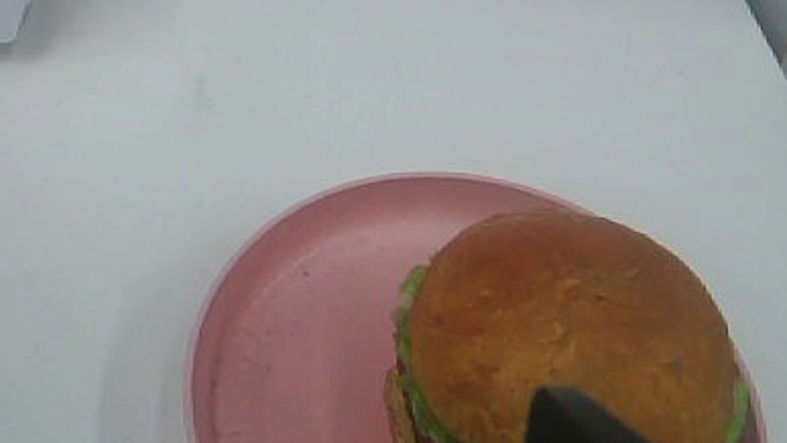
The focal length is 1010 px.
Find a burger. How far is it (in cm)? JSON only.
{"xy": [570, 350], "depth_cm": 28.2}
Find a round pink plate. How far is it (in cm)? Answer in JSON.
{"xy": [283, 387], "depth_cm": 39.4}
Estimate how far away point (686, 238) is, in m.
0.46
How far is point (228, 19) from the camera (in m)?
0.56
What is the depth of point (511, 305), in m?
0.29
